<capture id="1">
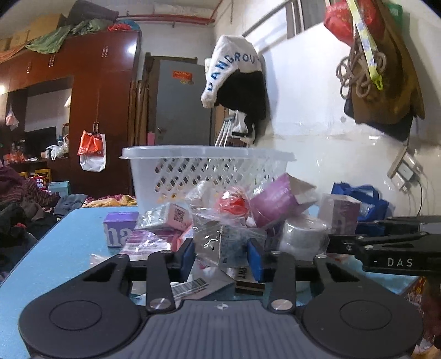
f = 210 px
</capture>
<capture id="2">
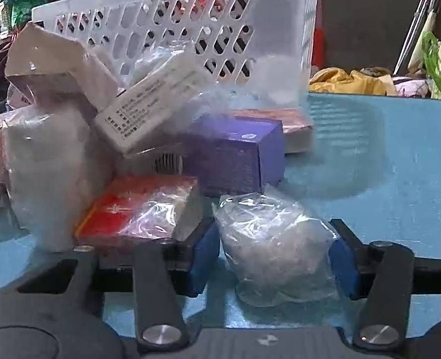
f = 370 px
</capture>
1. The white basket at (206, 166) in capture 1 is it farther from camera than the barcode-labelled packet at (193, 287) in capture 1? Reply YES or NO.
YES
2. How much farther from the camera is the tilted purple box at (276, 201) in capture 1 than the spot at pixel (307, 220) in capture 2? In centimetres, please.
5.6
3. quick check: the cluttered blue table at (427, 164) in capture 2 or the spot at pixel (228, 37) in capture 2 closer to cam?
cluttered blue table at (427, 164) in capture 2
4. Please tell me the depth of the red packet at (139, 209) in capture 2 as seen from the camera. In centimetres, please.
16.0
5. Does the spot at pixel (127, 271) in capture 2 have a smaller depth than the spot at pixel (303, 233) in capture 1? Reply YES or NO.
YES
